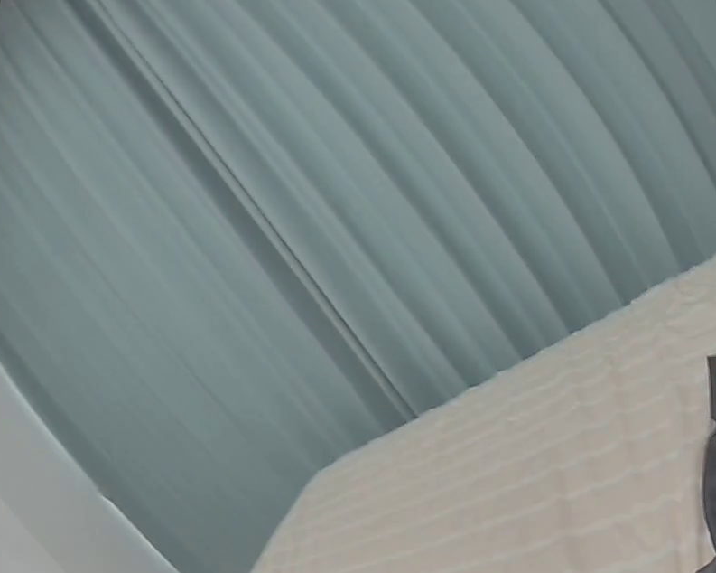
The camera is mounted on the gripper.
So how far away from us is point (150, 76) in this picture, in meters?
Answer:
1.597 meters
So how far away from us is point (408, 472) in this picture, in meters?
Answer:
0.982 meters
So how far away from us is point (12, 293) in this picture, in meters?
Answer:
2.026 meters
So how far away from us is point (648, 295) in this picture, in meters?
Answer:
0.993 meters
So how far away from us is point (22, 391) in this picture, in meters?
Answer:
2.156 meters
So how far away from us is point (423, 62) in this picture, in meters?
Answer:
1.355 meters
